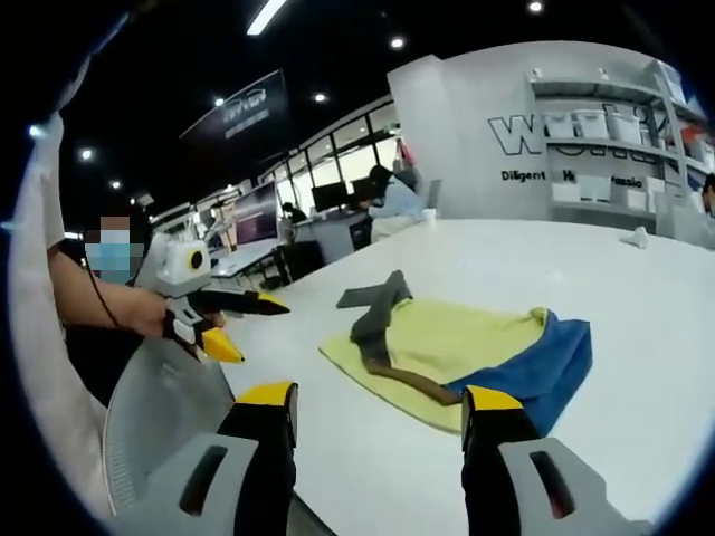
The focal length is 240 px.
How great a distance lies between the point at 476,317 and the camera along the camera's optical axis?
1.217 feet

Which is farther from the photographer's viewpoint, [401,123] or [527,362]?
[401,123]

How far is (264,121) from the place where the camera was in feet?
2.01

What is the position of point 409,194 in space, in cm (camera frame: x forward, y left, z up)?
(222.3, -38.8, 83.5)

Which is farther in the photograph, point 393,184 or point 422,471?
point 393,184

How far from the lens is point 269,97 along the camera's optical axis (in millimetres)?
575

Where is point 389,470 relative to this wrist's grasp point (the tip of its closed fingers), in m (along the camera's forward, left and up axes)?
(0.049, -0.008, -0.134)

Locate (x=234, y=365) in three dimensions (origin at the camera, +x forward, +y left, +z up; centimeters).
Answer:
(39.3, 27.1, -17.3)

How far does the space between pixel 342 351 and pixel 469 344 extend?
20.2cm

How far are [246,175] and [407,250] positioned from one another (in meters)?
0.66

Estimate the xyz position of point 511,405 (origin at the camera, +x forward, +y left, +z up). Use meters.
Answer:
(0.075, -0.058, -0.052)

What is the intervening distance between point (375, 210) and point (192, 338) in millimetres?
2226

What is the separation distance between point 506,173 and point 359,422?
2.77 meters

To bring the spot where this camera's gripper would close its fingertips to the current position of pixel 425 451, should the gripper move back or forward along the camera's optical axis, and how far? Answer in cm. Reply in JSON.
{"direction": "forward", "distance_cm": 6.2}

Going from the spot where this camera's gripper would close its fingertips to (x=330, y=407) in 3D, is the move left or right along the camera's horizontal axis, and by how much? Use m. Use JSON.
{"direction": "left", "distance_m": 0.063}

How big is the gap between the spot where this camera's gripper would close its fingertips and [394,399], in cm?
16.7

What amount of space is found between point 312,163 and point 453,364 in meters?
5.61

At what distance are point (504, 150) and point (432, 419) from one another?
109.41 inches

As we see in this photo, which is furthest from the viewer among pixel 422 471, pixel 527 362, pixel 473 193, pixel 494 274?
pixel 473 193

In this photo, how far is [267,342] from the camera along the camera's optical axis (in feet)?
1.50

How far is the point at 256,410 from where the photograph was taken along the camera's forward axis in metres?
0.07

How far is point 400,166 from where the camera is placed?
2.62m

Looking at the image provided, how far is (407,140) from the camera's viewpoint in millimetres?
2543

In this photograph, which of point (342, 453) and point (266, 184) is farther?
point (266, 184)

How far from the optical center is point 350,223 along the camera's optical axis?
2391 millimetres

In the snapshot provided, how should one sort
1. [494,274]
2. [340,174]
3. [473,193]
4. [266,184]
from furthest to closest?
[340,174] → [473,193] → [266,184] → [494,274]

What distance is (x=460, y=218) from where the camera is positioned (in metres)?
2.64
